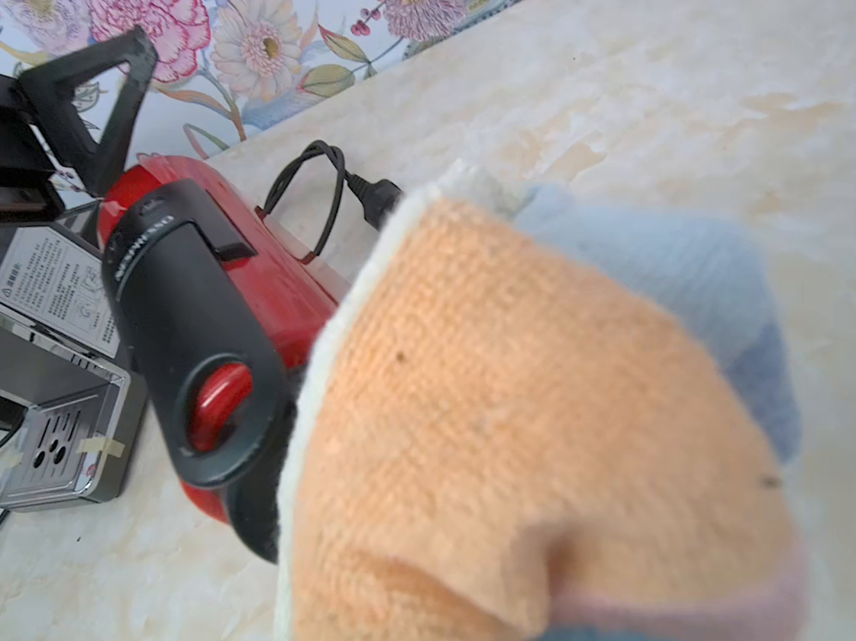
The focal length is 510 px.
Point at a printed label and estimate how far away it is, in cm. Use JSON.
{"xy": [59, 294], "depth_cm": 45.6}
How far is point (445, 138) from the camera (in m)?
0.45
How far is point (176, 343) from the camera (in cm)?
16.0
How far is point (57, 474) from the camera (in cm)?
47.9
